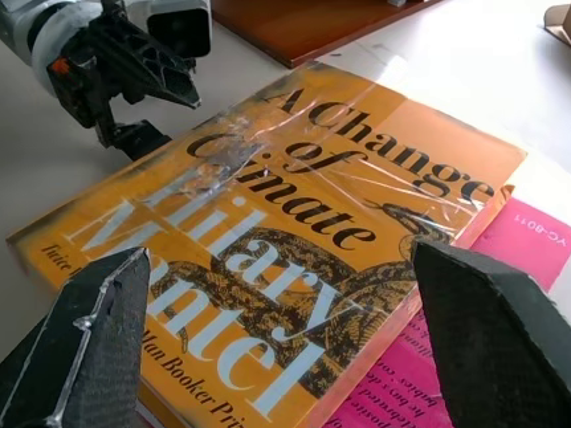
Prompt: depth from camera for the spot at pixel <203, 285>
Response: 8.2 inches from the camera.

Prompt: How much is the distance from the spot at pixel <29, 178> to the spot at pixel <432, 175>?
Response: It comes to 9.4 inches.

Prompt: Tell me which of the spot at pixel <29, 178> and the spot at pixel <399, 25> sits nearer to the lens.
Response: Should be the spot at pixel <29, 178>.

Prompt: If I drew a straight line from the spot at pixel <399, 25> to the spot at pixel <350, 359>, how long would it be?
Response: That's roughly 14.8 inches.

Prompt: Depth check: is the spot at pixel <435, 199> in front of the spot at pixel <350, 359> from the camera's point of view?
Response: no

